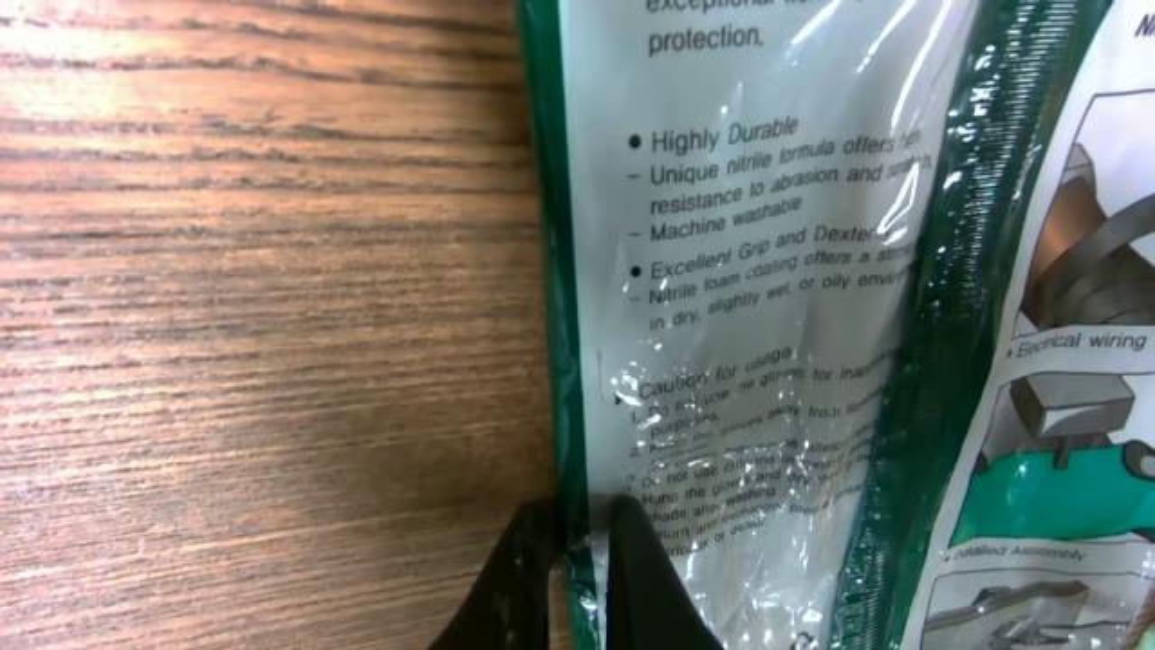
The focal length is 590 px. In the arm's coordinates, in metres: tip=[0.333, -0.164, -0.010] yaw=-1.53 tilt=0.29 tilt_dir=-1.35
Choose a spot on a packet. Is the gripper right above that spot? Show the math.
Packet: pixel (740, 116)
Spot straight below the gripper: (570, 534)
Gap right in the picture ≈ 0.020 m
Gap up in the picture ≈ 0.064 m
Picture right, in the arm's axes = (cos(yaw), sin(yaw)) = (cos(-1.53), sin(-1.53)) = (0.041, -0.999)
Picture up, in the arm's axes = (-sin(yaw), cos(yaw)) = (0.999, 0.041)
Move = gap right × picture right + gap up × picture up = 0.020 × (0.041, -0.999) + 0.064 × (0.999, 0.041) = (0.065, -0.017) m
New position = tip + move = (0.333, -0.164) + (0.065, -0.017) = (0.398, -0.181) m
Distance to move = √(0.065² + (-0.017)²) = 0.067 m
Lined up (within 0.02 m)? 0.067 ≥ 0.02, so no
